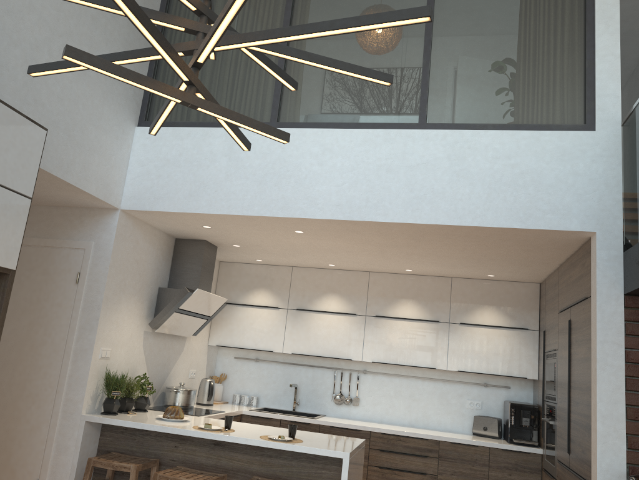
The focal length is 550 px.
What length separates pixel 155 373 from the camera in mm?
5037

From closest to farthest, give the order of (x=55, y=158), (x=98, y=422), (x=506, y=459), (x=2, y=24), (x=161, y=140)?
(x=2, y=24) → (x=55, y=158) → (x=98, y=422) → (x=161, y=140) → (x=506, y=459)

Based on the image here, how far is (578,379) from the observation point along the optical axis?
3.83 metres

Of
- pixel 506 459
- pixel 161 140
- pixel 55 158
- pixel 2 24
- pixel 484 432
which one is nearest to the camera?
pixel 2 24

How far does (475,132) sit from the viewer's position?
3.90 m

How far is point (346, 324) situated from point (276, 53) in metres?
4.61

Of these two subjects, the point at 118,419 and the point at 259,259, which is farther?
the point at 259,259

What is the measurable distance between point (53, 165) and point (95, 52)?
0.93 metres

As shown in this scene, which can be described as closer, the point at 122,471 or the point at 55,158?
the point at 55,158

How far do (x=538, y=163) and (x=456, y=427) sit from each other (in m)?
3.13

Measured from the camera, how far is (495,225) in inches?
146

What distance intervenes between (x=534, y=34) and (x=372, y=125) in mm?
1343

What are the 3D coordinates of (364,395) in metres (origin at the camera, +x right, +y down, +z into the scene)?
(0.49, 1.68, 5.96)

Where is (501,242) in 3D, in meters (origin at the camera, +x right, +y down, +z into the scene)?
(1.35, 0.02, 4.10)

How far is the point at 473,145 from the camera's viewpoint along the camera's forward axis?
12.7ft

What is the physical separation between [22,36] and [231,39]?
8.38ft

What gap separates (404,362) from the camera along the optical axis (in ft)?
18.5

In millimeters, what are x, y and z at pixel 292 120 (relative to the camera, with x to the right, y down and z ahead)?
(-210, -922, 4272)

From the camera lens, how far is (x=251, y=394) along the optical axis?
6220 mm

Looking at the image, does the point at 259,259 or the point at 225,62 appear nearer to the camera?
the point at 225,62

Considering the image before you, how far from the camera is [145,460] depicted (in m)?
3.93

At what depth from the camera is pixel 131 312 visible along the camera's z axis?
4.60 meters

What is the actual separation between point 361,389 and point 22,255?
11.7 ft
